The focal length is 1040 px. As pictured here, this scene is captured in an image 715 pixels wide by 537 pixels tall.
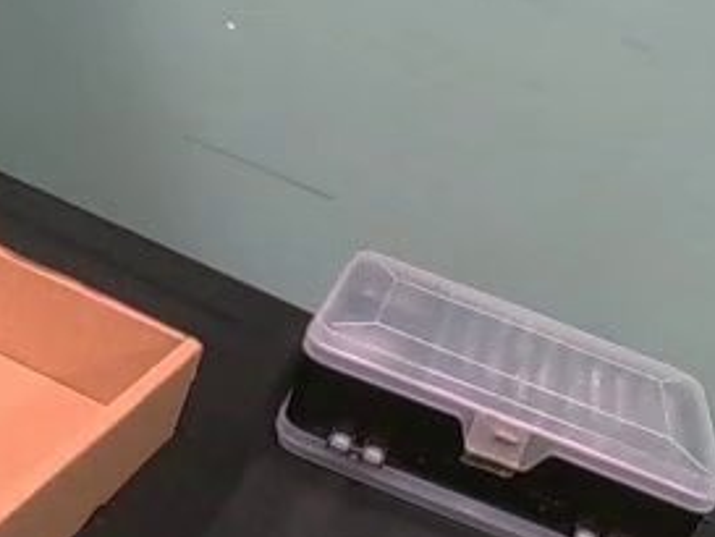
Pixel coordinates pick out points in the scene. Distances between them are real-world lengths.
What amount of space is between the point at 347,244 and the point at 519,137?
150mm

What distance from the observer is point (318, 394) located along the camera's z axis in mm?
365

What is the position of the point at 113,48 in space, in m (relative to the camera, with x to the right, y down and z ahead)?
(-0.181, -0.162, 0.767)

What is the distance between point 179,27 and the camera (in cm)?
74.5

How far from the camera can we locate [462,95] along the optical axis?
69.7 centimetres

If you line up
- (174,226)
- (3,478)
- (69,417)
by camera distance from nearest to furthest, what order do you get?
1. (3,478)
2. (69,417)
3. (174,226)

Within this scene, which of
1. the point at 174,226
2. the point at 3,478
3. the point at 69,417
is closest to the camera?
the point at 3,478

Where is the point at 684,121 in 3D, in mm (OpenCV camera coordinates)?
(205, -91, 658)

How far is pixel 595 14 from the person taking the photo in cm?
65.5

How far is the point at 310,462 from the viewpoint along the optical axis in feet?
1.240

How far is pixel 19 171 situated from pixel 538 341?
0.550 metres

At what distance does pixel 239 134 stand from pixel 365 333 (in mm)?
414

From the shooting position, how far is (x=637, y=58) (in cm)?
65.5

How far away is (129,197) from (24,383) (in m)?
0.459

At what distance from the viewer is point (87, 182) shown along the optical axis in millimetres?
812

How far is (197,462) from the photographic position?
35.6 cm

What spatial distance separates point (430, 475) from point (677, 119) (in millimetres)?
377

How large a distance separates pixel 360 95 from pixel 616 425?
39.6 centimetres

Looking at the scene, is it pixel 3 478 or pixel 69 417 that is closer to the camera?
pixel 3 478

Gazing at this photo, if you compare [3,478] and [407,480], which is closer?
[3,478]

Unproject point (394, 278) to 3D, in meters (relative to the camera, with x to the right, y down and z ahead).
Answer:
(0.015, 0.005, 0.420)

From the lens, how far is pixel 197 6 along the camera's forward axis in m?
0.736
